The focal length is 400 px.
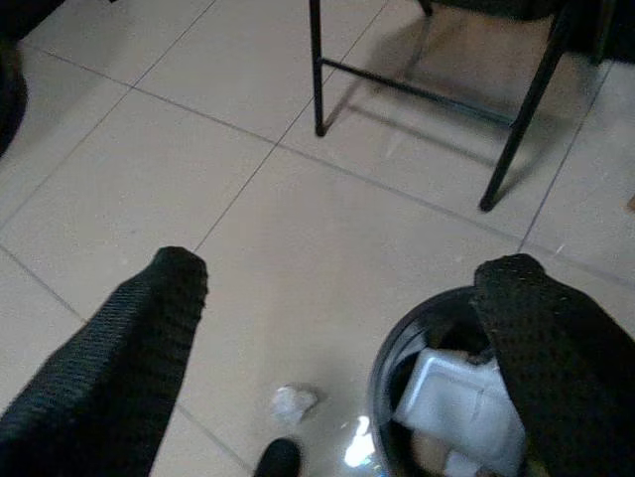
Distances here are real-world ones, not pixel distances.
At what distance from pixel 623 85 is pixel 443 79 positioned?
0.34m

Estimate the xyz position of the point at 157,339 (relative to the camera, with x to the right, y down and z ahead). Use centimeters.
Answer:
(-2.8, 1.8, 7.0)

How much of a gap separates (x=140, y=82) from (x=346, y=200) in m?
0.78

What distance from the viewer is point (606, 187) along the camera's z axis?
0.70 meters

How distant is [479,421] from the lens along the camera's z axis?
49.8cm

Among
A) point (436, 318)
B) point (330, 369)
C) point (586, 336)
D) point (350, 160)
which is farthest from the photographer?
point (350, 160)

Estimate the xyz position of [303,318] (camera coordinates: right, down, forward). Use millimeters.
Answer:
(-24, 152, 724)

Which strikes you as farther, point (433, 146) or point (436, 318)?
point (433, 146)

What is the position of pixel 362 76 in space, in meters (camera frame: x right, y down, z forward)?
(0.084, -0.288, 0.732)

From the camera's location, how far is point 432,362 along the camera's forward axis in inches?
21.17

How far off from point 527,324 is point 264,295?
2.328ft

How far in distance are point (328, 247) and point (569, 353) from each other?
71.2 cm

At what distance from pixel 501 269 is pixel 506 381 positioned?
0.02 meters

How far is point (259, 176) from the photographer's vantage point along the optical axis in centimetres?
89.9

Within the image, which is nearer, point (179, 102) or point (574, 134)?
point (574, 134)

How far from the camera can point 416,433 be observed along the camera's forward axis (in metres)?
0.53

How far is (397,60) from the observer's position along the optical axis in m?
0.95

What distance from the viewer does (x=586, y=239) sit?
67.0 cm

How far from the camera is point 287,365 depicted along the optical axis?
692mm

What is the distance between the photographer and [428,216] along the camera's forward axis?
75.6 centimetres

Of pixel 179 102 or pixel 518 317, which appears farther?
pixel 179 102

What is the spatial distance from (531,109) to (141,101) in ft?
3.29

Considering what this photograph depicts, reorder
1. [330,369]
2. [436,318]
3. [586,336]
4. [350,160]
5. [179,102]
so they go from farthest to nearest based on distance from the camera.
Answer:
[179,102], [350,160], [330,369], [436,318], [586,336]
